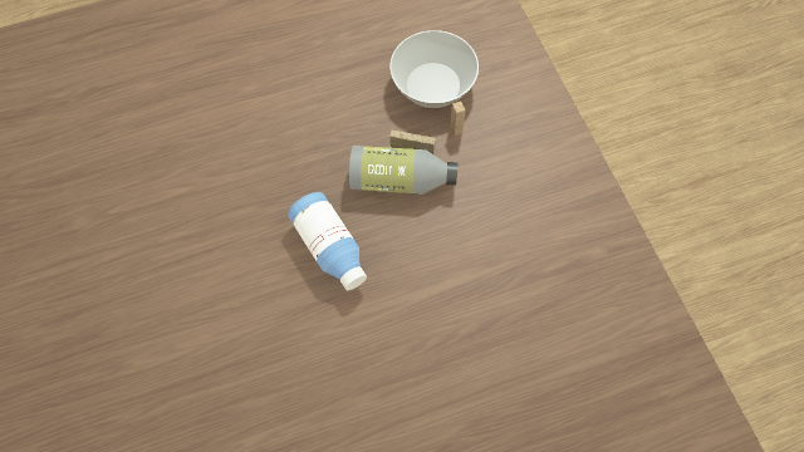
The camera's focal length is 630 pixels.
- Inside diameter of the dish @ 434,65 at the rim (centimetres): 12
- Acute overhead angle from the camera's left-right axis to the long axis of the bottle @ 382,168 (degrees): 4
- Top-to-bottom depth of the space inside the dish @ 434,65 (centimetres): 4
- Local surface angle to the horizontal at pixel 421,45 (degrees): 65
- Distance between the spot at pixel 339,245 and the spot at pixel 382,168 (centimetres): 11
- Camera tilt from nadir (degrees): 23
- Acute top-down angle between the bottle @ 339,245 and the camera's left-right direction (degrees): 57
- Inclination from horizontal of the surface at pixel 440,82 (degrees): 0
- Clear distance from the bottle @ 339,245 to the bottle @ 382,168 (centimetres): 3
